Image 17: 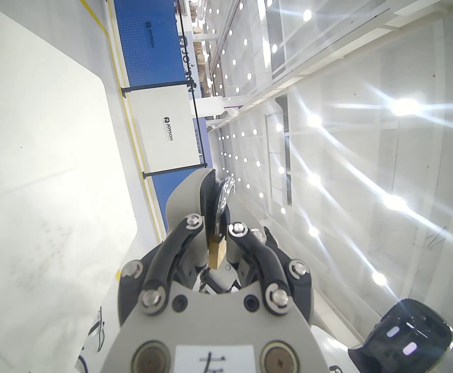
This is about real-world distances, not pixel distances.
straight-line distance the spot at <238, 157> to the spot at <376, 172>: 8.64 metres.
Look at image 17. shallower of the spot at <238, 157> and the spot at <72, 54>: The spot at <72, 54>.
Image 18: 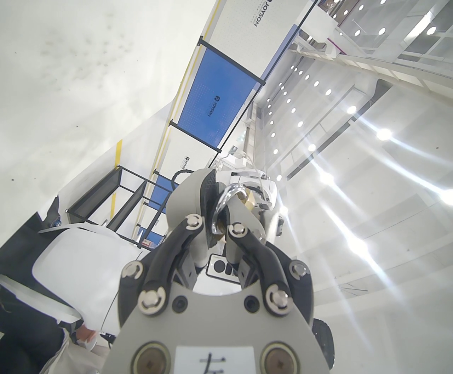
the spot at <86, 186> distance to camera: 1.79 metres.
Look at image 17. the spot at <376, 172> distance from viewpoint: 5.47 metres.
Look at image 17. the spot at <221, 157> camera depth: 13.00 metres.
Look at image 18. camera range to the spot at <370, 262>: 5.49 metres.
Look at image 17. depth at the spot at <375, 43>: 4.06 metres.
